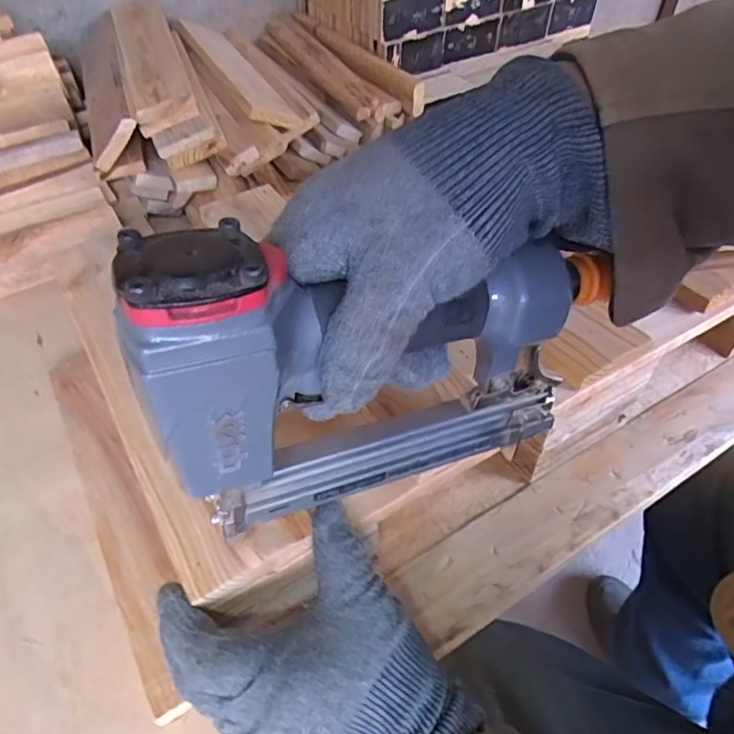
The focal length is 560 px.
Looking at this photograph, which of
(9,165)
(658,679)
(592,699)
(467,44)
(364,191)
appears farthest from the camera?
(467,44)

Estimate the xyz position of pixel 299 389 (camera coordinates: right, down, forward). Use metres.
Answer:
(-0.030, 0.010, 0.255)

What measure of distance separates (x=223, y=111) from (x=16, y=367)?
39.6 centimetres

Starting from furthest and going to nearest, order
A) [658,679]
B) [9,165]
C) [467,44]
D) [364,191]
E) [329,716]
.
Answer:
[467,44], [658,679], [9,165], [329,716], [364,191]

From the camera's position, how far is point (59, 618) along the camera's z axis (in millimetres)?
415

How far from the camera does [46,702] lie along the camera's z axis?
0.379m

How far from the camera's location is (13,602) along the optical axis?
0.425 metres

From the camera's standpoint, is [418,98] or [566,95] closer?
[566,95]

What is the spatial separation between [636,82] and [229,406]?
196mm

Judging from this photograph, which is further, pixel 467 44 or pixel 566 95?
pixel 467 44

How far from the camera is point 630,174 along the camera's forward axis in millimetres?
219

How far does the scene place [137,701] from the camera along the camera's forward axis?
1.225ft

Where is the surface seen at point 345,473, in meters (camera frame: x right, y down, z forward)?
(-0.011, 0.057, 0.303)

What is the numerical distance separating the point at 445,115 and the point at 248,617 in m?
0.293

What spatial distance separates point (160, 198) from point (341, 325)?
0.605 m

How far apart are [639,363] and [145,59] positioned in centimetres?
68.0

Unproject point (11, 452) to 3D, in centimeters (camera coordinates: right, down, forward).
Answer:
(-32.0, 7.7, 50.8)

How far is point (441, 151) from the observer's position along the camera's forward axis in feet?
0.680

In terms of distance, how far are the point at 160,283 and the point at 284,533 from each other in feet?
0.595

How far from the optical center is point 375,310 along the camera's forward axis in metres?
0.210

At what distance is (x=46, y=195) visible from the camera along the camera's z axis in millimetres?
694

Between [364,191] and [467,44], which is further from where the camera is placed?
[467,44]

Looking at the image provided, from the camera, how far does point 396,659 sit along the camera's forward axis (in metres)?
0.286
